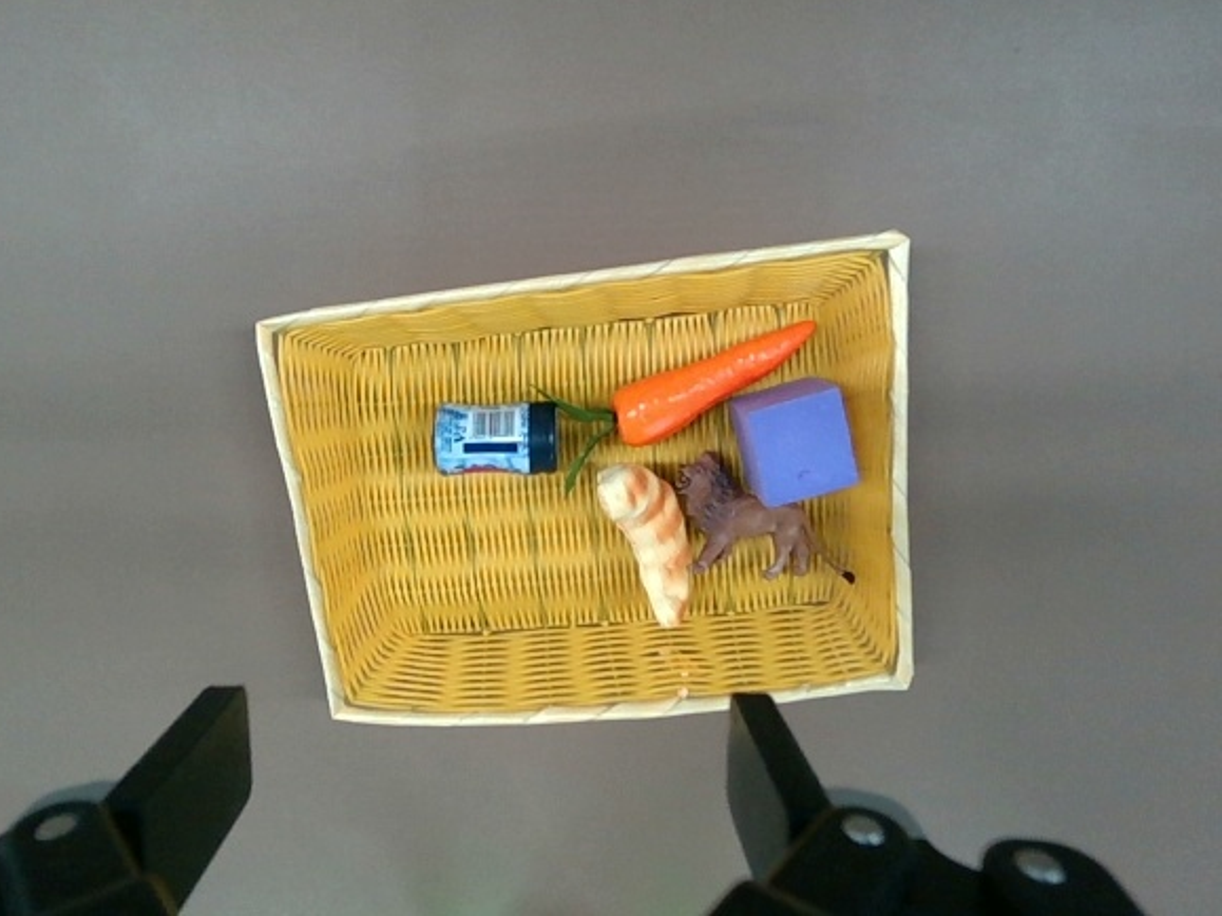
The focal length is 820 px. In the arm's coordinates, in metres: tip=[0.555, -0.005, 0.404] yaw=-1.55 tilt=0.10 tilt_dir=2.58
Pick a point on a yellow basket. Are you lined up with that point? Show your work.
Yellow basket: pixel (478, 598)
Where the gripper would land: (563, 383)
Error right in the picture ≈ -0.063 m
Error up in the picture ≈ -0.158 m
Picture right, in the arm's axes = (cos(yaw), sin(yaw)) = (cos(-1.55), sin(-1.55)) = (0.021, -1.000)
Picture up, in the arm's axes = (-sin(yaw), cos(yaw)) = (1.000, 0.021)
Move = error right * picture right + error up * picture up = -0.063 * (0.021, -1.000) + (-0.158) * (1.000, 0.021) = (-0.159, 0.060) m
New position = tip + move = (0.555, -0.005) + (-0.159, 0.060) = (0.396, 0.055) m
Length of the move = sqrt((-0.159)^2 + 0.060^2) = 0.170 m
Lined up (within 0.02 m)? 0.170 >= 0.02, so no
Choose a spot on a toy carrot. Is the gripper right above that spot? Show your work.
Toy carrot: pixel (653, 408)
Where the gripper would land: (563, 383)
Error right in the picture ≈ 0.058 m
Error up in the picture ≈ -0.011 m
Picture right, in the arm's axes = (cos(yaw), sin(yaw)) = (cos(-1.55), sin(-1.55)) = (0.021, -1.000)
Picture up, in the arm's axes = (-sin(yaw), cos(yaw)) = (1.000, 0.021)
Move = error right * picture right + error up * picture up = 0.058 * (0.021, -1.000) + (-0.011) * (1.000, 0.021) = (-0.010, -0.058) m
New position = tip + move = (0.555, -0.005) + (-0.010, -0.058) = (0.545, -0.063) m
Length of the move = sqrt((-0.010)^2 + (-0.058)^2) = 0.059 m
Lined up (within 0.02 m)? 0.059 >= 0.02, so no
